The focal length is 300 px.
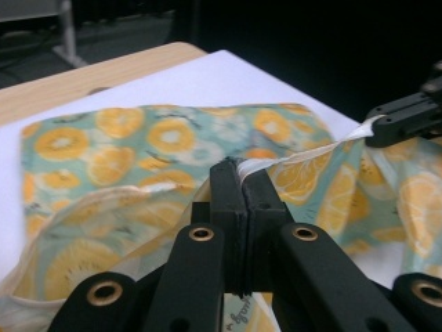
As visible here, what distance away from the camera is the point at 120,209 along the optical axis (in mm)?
229

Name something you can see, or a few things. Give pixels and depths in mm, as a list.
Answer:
- bag (122, 142): 309 mm

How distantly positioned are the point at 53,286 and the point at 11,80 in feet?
5.458

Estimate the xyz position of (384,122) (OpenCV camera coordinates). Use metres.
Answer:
(0.104, -0.028, 0.196)

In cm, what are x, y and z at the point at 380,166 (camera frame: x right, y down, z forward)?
(10.7, 0.0, 20.6)

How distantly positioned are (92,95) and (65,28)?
1487mm

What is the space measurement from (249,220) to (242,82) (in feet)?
1.390

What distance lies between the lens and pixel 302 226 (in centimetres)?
7.4

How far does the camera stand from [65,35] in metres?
1.564

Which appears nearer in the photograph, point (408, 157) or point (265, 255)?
point (265, 255)

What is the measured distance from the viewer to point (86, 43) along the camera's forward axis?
1793 mm

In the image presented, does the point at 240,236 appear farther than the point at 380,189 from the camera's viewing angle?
No

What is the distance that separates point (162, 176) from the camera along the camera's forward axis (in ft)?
0.916

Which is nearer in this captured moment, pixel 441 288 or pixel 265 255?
pixel 441 288

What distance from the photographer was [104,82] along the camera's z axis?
1.427ft

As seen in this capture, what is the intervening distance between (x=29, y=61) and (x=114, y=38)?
541mm

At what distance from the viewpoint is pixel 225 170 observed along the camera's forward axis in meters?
0.112

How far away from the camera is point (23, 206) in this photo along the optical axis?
0.243 m
